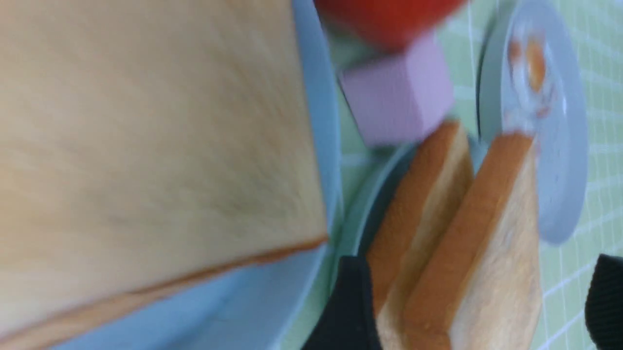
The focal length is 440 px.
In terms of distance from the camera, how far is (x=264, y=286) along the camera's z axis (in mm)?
160

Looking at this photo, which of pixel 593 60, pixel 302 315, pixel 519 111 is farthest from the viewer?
pixel 593 60

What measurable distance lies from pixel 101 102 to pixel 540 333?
389 millimetres

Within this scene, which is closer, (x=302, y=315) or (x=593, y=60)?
(x=302, y=315)

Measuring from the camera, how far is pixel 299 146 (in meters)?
0.138

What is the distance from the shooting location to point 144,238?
0.105 meters

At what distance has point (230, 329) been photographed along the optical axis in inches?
5.96

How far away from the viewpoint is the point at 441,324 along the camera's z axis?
15.6cm

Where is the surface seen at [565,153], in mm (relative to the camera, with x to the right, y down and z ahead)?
(242, -26, 424)

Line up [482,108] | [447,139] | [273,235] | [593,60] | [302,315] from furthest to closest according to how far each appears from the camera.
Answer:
1. [593,60]
2. [482,108]
3. [447,139]
4. [302,315]
5. [273,235]

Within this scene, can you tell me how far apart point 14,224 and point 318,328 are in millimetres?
63

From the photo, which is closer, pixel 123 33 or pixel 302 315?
pixel 123 33

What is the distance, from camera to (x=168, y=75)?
0.109 metres

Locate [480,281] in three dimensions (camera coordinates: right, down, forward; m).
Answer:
(0.065, 0.040, 0.174)

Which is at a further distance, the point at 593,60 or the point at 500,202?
the point at 593,60

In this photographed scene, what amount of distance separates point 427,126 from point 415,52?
0.033 metres

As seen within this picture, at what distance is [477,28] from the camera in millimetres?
317

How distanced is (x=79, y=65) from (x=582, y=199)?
435 millimetres

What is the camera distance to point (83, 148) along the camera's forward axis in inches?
3.77

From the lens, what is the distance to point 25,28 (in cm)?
8.7

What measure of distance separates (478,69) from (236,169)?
0.251 metres

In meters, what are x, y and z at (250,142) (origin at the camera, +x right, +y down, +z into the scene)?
(-0.018, -0.011, 0.126)
